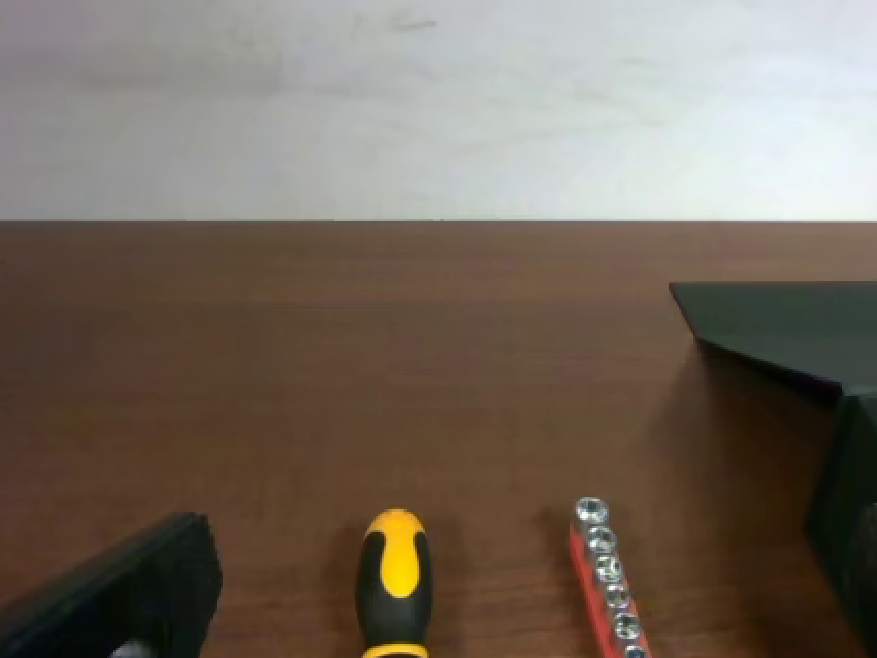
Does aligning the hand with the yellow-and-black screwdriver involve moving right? No
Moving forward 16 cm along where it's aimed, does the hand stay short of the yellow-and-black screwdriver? No
